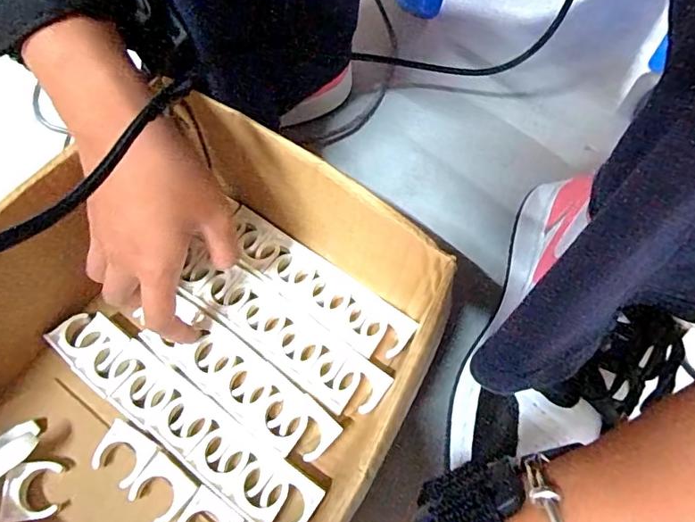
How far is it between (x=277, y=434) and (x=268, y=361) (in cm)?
4.6

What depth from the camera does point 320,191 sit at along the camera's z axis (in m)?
0.30

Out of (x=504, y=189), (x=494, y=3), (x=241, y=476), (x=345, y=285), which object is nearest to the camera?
(x=241, y=476)

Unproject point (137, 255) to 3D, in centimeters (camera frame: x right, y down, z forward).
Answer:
(-11.4, -0.3, 26.6)

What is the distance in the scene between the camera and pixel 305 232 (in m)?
0.36

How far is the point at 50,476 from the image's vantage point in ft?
1.02

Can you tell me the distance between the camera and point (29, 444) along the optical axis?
29.5 centimetres

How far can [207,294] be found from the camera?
1.161 ft

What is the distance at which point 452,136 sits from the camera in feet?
1.51

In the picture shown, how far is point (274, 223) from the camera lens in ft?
1.24

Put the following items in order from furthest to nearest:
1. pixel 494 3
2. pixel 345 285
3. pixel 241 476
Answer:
pixel 494 3, pixel 345 285, pixel 241 476

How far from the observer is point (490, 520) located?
145 millimetres

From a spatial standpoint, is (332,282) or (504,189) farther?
(504,189)

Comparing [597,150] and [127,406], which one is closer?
[127,406]

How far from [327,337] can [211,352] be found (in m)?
0.08

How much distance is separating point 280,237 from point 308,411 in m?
0.13

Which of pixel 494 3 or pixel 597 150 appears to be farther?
pixel 494 3

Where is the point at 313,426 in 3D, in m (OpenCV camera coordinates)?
(-0.023, 0.108, 0.332)

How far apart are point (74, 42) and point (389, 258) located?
200mm

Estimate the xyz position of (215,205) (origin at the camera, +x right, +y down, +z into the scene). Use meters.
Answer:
(-0.071, -0.030, 0.265)

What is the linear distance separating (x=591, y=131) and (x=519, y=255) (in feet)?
0.63

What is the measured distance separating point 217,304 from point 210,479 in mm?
111

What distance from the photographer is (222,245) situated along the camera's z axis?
28.6 cm
